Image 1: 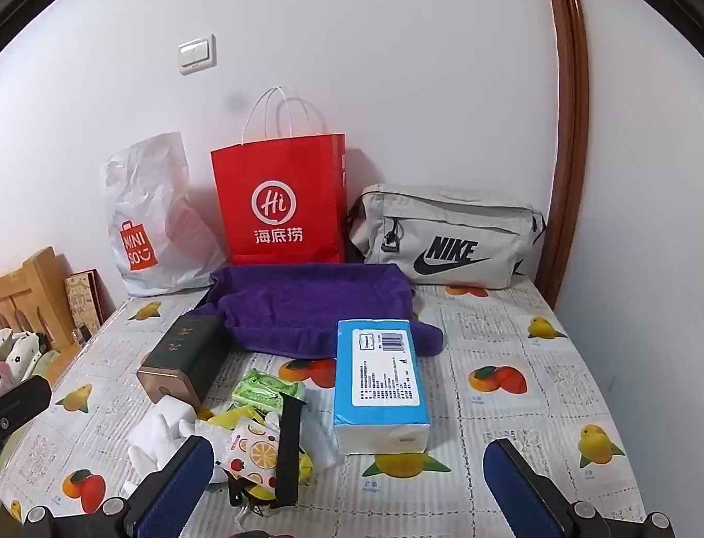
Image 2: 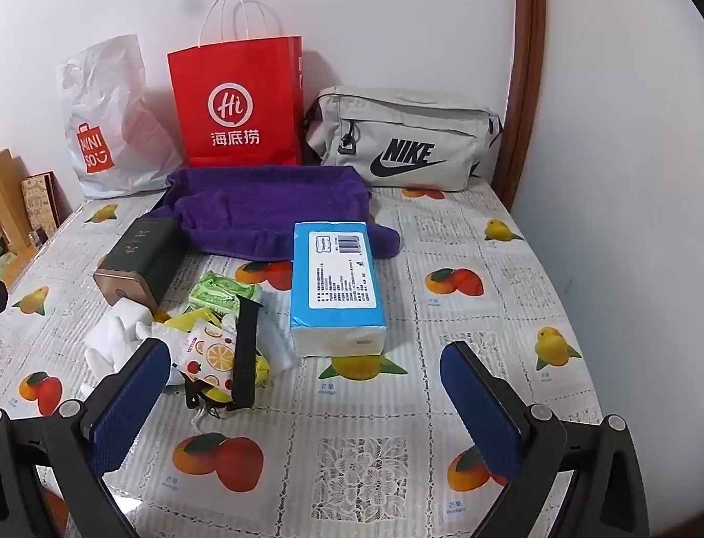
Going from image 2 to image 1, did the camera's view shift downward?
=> no
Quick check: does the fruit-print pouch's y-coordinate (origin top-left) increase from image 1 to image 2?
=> no
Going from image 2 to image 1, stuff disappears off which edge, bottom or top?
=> bottom
